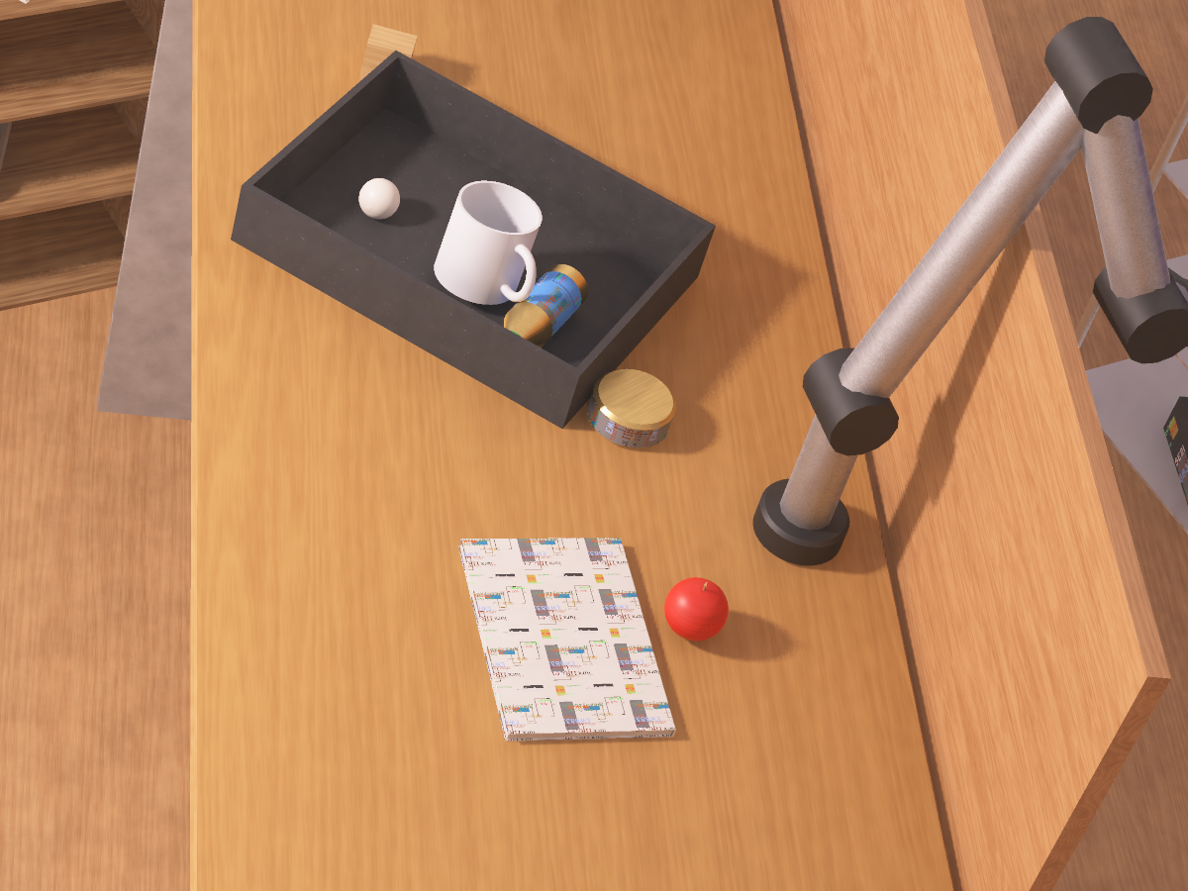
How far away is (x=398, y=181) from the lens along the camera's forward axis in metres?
3.29

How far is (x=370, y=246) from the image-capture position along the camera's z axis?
3.21 m

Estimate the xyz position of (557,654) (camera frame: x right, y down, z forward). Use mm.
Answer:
(-33, 194, 2864)

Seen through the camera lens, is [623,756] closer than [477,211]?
Yes

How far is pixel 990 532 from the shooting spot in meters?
2.82

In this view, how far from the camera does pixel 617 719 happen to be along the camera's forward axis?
9.271ft

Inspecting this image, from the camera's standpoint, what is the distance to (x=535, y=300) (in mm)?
3133

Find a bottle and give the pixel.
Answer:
(547, 305)

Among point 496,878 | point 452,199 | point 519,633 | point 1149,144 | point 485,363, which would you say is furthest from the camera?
point 1149,144

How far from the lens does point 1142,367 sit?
4758mm

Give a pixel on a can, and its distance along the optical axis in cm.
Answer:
(632, 408), 308.1 cm

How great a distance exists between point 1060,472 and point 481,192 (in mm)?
772

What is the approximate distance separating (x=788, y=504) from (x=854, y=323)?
1.107 ft

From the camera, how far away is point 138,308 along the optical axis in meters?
4.06

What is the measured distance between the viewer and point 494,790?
2.75 metres

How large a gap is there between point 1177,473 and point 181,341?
4.953 feet

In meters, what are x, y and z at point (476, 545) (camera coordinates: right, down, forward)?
(-0.111, 0.095, 2.936)

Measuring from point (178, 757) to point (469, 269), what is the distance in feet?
3.17

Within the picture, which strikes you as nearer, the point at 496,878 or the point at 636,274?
the point at 496,878
